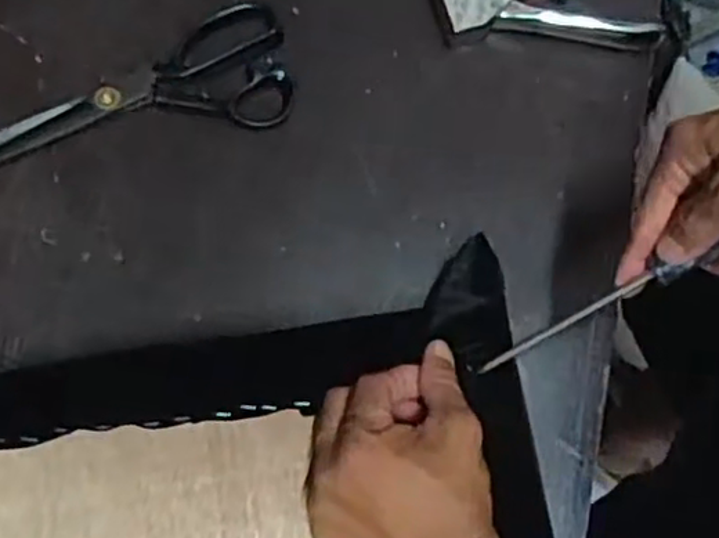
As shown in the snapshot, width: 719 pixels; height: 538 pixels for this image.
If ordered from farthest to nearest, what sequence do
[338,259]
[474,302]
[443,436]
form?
1. [338,259]
2. [474,302]
3. [443,436]

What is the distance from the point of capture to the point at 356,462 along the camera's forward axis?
409mm

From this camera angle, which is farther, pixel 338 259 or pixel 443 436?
pixel 338 259

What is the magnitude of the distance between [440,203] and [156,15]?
0.259 metres

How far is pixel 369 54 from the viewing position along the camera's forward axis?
23.50 inches

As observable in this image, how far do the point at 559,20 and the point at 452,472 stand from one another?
0.346 meters

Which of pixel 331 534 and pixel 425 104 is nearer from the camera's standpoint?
pixel 331 534

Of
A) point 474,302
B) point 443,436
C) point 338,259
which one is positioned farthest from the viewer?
point 338,259

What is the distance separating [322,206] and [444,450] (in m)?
0.212

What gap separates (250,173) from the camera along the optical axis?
0.575 meters

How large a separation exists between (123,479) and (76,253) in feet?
0.544

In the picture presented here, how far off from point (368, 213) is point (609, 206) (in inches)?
6.79

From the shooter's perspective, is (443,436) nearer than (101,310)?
Yes

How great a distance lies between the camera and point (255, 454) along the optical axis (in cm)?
47.2

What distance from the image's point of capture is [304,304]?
55.2cm

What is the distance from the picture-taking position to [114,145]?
0.566m

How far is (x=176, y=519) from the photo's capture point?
0.464 m

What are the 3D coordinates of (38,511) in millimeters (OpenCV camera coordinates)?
(-181, 136, 459)

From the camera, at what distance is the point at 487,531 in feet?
1.349

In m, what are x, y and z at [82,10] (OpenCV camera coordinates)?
(-0.206, -0.192, 0.597)

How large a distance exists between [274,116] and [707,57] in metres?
1.036

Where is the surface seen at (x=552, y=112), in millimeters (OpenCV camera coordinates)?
(139, -113, 594)

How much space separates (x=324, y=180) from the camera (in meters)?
0.579
